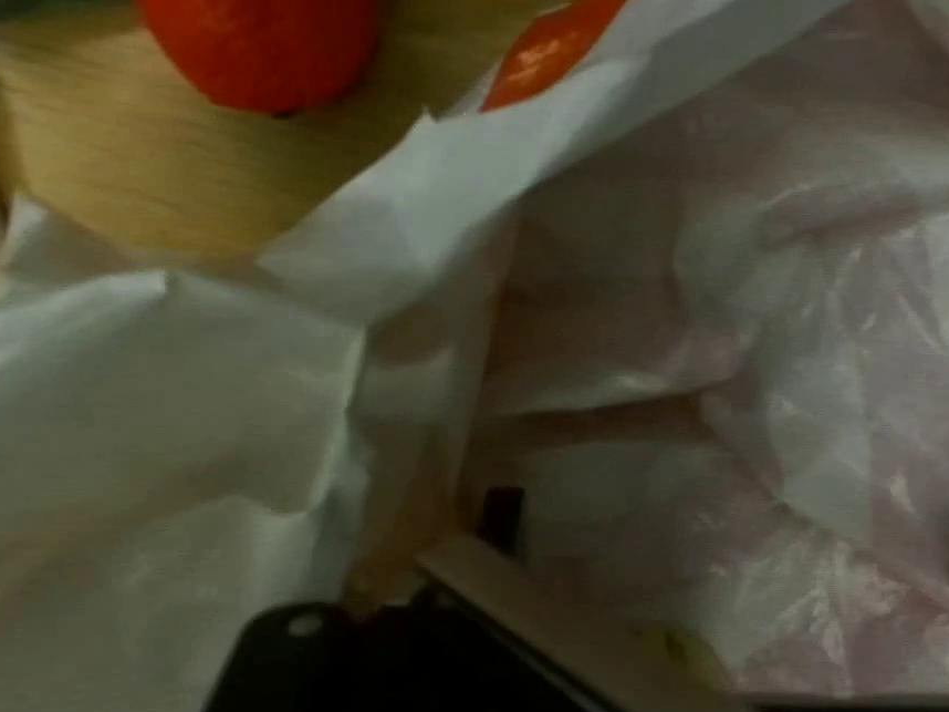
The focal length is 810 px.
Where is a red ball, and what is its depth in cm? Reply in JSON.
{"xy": [272, 57], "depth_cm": 15.6}
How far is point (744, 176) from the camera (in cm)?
17.4
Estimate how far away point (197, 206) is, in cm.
18.9
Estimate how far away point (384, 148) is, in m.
0.184
